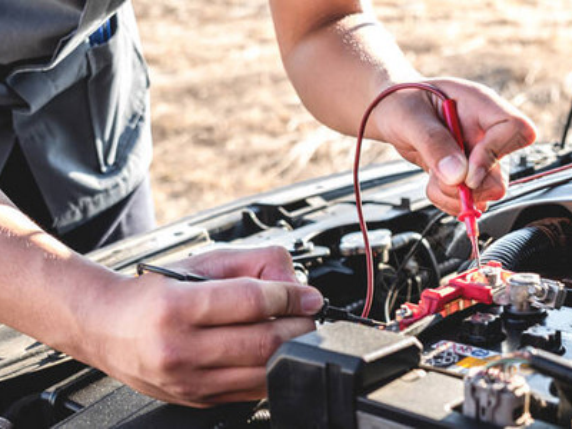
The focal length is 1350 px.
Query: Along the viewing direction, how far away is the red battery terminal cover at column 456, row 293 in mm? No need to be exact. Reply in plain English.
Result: Somewhere near 825 millimeters.
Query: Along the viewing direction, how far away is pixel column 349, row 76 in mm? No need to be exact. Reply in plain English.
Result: Somewhere near 1023 millimeters.
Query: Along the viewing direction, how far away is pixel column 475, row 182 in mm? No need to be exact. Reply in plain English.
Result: Somewhere near 875 millimeters.
